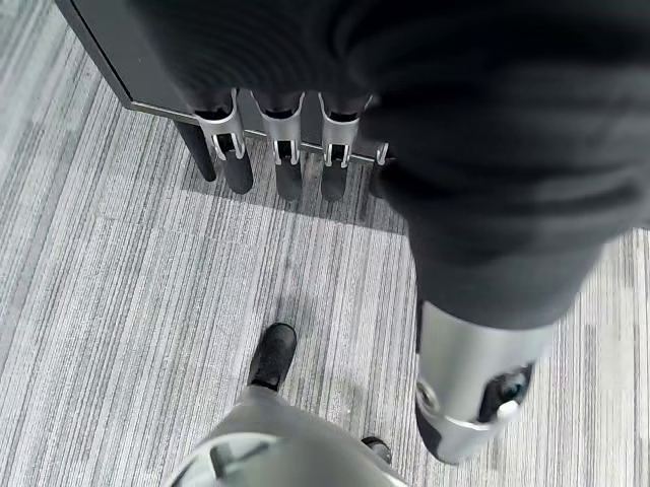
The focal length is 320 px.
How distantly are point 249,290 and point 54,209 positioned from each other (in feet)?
1.304

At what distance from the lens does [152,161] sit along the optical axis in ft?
2.130

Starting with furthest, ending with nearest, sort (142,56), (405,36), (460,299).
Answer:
1. (142,56)
2. (460,299)
3. (405,36)

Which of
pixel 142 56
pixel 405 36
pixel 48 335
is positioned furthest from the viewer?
pixel 48 335

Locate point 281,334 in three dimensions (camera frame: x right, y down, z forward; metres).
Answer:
(-0.093, 0.137, 0.596)

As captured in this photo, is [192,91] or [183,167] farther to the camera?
[183,167]

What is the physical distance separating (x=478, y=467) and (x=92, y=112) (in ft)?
3.481

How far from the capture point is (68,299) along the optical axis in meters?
0.589

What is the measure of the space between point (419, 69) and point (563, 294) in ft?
0.171

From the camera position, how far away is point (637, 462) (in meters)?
0.698

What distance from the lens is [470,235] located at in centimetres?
6.0

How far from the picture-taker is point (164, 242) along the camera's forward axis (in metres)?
0.635

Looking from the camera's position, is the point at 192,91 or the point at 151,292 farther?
the point at 151,292

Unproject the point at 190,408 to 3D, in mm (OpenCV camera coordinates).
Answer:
(-259, 271, 588)

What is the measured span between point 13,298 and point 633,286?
132.2 cm

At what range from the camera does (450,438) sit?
4.72 inches

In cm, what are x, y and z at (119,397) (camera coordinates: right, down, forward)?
(-38.3, 24.6, 57.7)

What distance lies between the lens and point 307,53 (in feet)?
0.200

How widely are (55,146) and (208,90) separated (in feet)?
2.482

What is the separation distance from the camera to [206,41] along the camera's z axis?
2.69 inches

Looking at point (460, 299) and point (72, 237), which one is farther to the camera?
point (72, 237)

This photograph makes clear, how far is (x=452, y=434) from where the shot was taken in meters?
0.118

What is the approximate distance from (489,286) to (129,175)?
73.4cm
